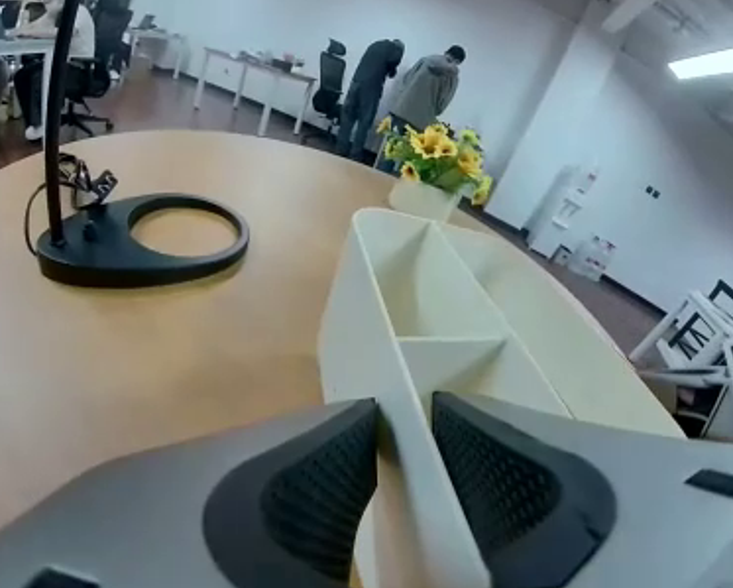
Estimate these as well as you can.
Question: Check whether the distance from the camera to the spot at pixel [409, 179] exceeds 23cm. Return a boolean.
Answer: true

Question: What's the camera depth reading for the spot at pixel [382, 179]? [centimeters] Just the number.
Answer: 61.6

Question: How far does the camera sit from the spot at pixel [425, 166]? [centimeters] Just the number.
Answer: 43.5

